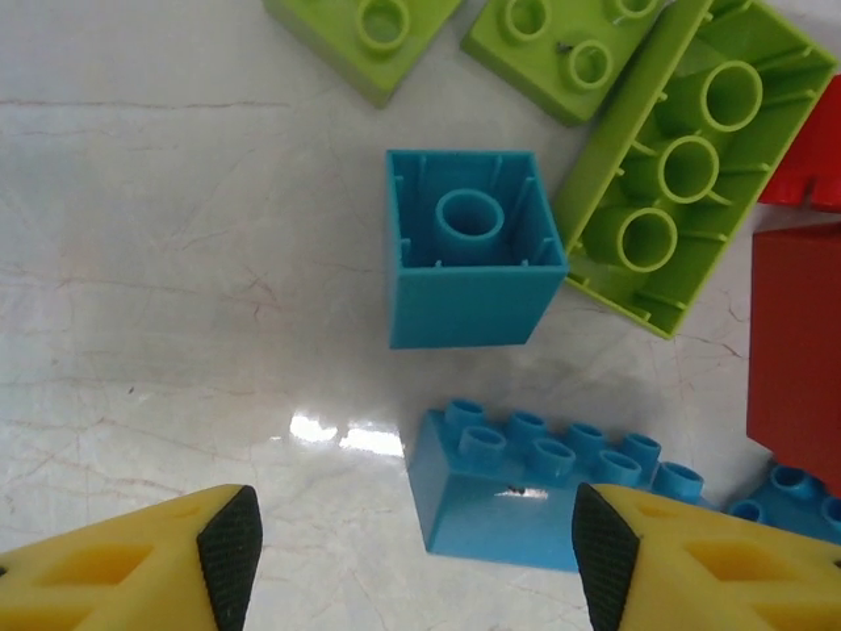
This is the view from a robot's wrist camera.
In the photo, the square green brick at pixel (372,40) appears, relative to the long green brick at pixel (726,82), more to the left.
As the camera sees it, getting the long green brick at pixel (726,82) to the red block at pixel (795,303) takes a move of 3 centimeters right, 4 centimeters down and 2 centimeters forward.
The red block at pixel (795,303) is the target; the vertical direction the square green brick at pixel (372,40) needs to travel in the image is down.
